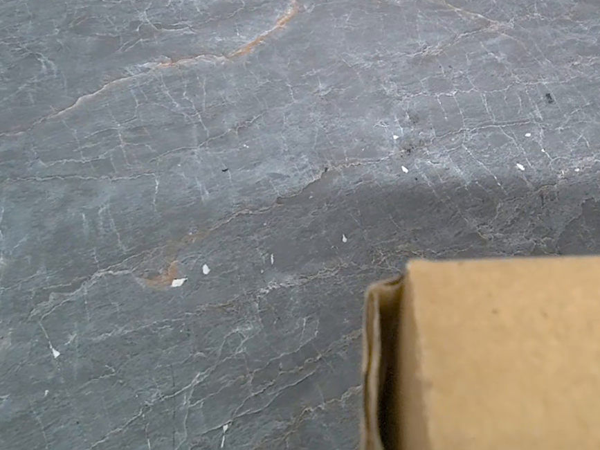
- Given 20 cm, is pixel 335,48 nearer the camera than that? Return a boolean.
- False
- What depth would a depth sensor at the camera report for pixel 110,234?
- 26.9 cm
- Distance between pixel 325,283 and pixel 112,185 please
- 13.3 cm
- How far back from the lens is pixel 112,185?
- 28.5 cm
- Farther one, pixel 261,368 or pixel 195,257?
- Pixel 195,257
